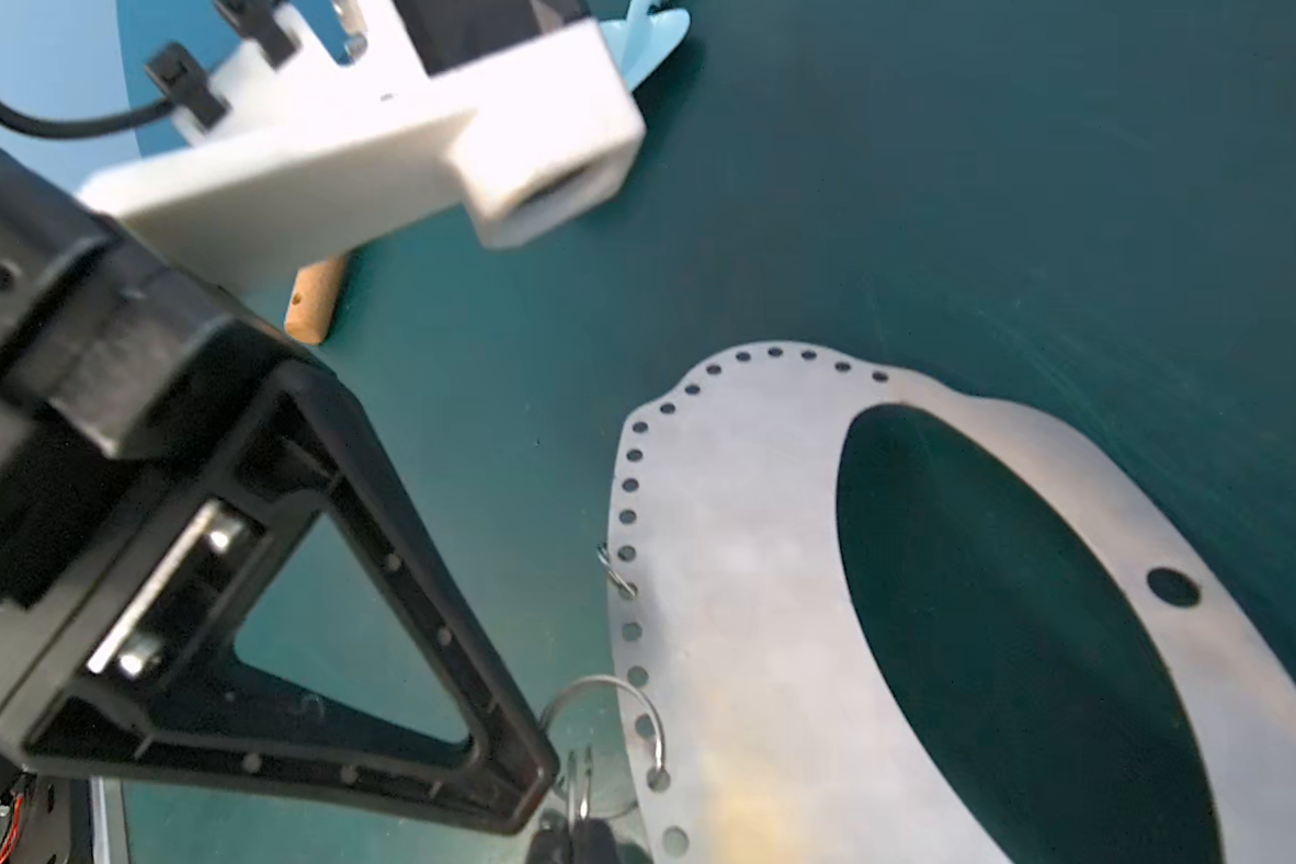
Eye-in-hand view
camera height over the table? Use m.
0.193 meters
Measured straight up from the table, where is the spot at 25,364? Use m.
0.174 meters
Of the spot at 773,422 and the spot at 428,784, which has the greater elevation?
The spot at 428,784
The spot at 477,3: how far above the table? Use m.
0.145 meters
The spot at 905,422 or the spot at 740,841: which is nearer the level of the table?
The spot at 905,422
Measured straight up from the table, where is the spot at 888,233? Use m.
0.000 meters
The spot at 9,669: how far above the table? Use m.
0.155 meters
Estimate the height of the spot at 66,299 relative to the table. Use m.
0.174 meters
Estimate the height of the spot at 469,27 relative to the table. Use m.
0.144 meters
